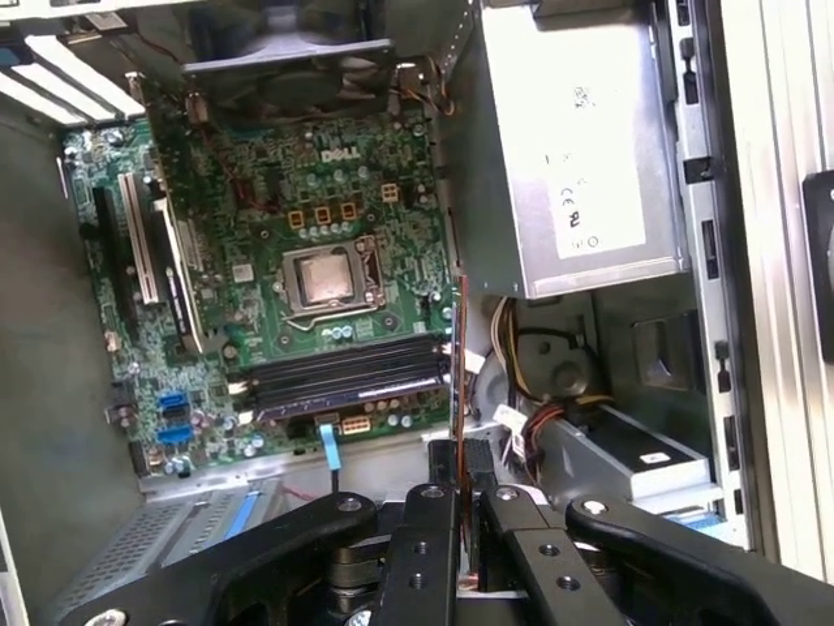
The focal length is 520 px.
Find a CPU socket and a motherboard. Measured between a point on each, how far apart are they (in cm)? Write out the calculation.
CPU socket: at (331, 279), depth ≈ 36.3 cm
Motherboard: at (270, 261), depth ≈ 36.3 cm
Gap in the image plane ≈ 4.5 cm
Depth gap = 36.3 − 36.3 = 0.0 cm
Total distance = √(gap in the image plane² + depth gap²) = √(4.5² + 0.0²) = 4.5 cm
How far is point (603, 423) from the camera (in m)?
0.326
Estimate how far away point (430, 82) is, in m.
0.318
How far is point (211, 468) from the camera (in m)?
0.378
